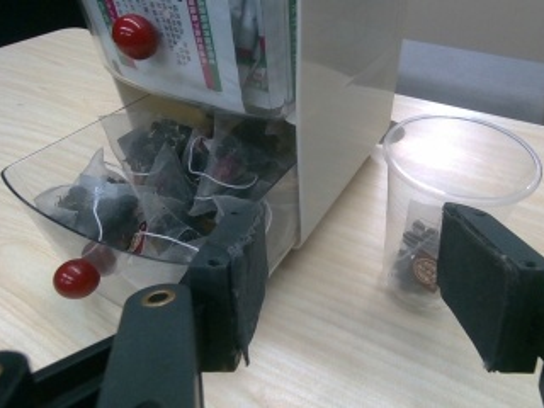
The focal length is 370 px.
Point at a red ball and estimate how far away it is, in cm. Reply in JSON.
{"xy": [75, 279], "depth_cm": 15.6}
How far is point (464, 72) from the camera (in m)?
1.917
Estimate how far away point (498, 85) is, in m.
1.804
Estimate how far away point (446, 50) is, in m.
2.129
